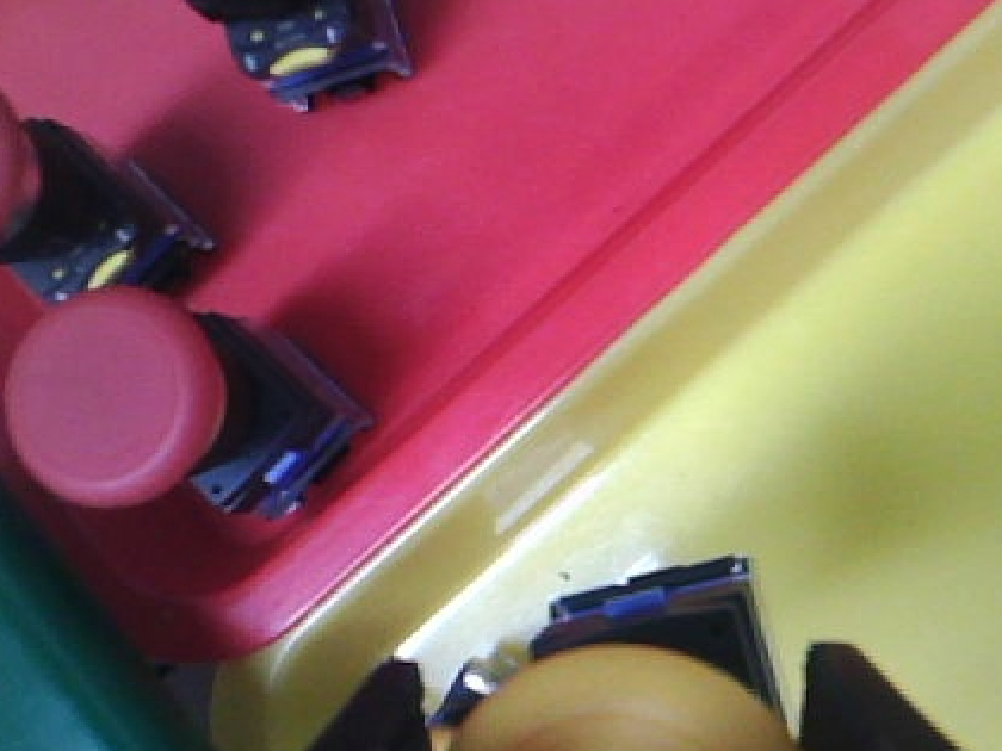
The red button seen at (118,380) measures 38 millimeters across.
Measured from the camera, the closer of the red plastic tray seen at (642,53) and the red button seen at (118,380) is the red button.
